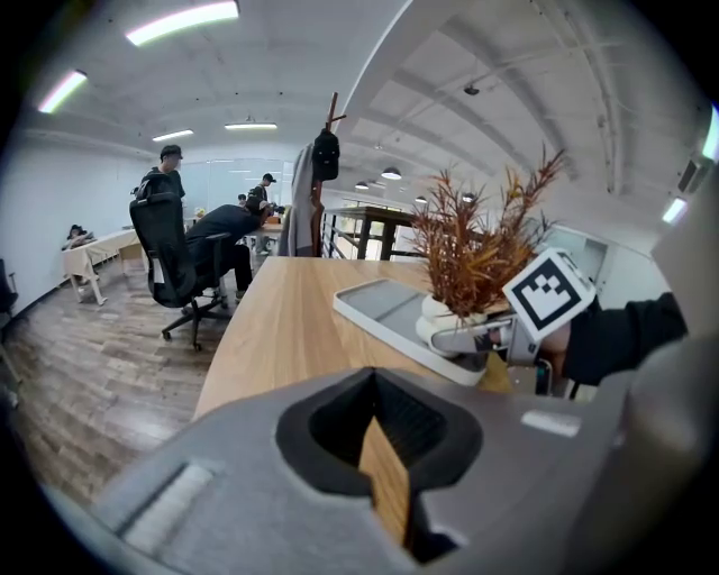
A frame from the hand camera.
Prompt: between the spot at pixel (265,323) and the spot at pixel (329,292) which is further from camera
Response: The spot at pixel (329,292)

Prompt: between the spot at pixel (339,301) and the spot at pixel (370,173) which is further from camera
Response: The spot at pixel (370,173)

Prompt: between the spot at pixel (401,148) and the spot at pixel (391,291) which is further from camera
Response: The spot at pixel (401,148)

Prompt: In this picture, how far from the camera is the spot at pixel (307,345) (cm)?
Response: 25.0 centimetres

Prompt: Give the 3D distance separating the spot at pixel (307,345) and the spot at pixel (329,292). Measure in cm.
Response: 19.9 centimetres

